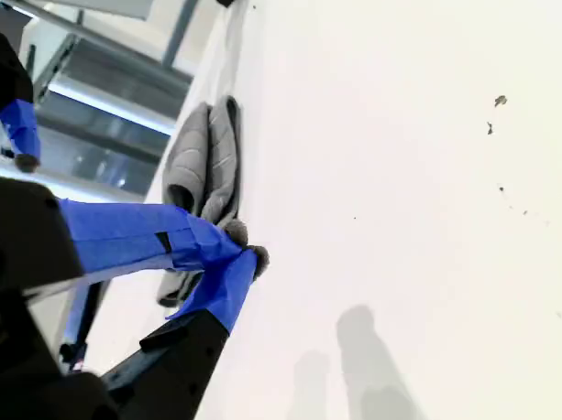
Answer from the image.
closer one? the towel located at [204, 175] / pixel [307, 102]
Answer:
Pixel [307, 102] is closest.
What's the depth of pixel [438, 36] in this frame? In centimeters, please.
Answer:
Looks like 15 cm.
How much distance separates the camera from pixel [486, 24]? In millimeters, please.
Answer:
137 mm.
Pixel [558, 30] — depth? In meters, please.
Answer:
It's about 0.11 m away.
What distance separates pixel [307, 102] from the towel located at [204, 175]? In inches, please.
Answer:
Best guess: 5 in.
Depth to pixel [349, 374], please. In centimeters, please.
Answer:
14 cm, roughly.
